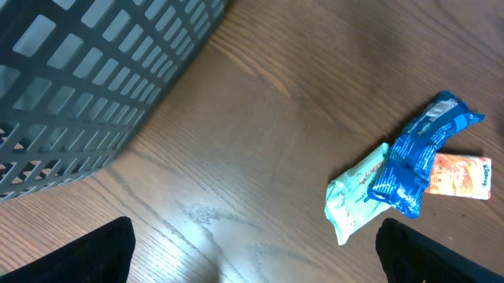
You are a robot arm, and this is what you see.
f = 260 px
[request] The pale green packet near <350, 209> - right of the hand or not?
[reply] yes
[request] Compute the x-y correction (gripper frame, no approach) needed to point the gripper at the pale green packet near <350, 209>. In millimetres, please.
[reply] right 124 mm, down 148 mm
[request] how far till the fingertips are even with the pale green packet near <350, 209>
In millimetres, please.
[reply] 184 mm
